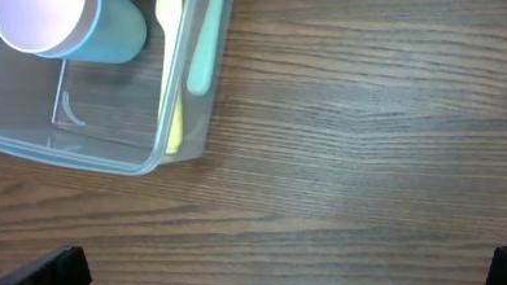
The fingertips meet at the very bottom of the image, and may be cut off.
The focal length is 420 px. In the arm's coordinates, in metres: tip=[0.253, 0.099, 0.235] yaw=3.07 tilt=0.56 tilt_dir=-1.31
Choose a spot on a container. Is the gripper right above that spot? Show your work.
Container: at (65, 113)
Where the gripper would land: (344, 190)
Offset right in the picture ≈ -0.262 m
Offset up in the picture ≈ 0.066 m
Picture right, in the arm's axes = (cos(yaw), sin(yaw)) = (cos(3.07), sin(3.07)) = (-0.997, 0.072)
Picture up, in the arm's axes = (-sin(yaw), cos(yaw)) = (-0.072, -0.997)
Move = offset right * picture right + offset up * picture up = -0.262 * (-0.997, 0.072) + 0.066 * (-0.072, -0.997) = (0.256, -0.085) m
New position = tip + move = (0.253, 0.099) + (0.256, -0.085) = (0.509, 0.014) m
Length of the move = sqrt(0.256^2 + (-0.085)^2) = 0.270 m
Lined up (within 0.02 m)? 0.270 >= 0.02, so no
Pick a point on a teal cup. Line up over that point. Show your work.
Teal cup: at (65, 17)
Where the gripper would land: (344, 190)
Offset right in the picture ≈ -0.184 m
Offset up in the picture ≈ 0.121 m
Picture right, in the arm's axes = (cos(yaw), sin(yaw)) = (cos(3.07), sin(3.07)) = (-0.997, 0.072)
Picture up, in the arm's axes = (-sin(yaw), cos(yaw)) = (-0.072, -0.997)
Move = offset right * picture right + offset up * picture up = -0.184 * (-0.997, 0.072) + 0.121 * (-0.072, -0.997) = (0.175, -0.134) m
New position = tip + move = (0.253, 0.099) + (0.175, -0.134) = (0.428, -0.035) m
Length of the move = sqrt(0.175^2 + (-0.134)^2) = 0.220 m
Lined up before the move (within 0.02 m)? 0.220 >= 0.02, so no
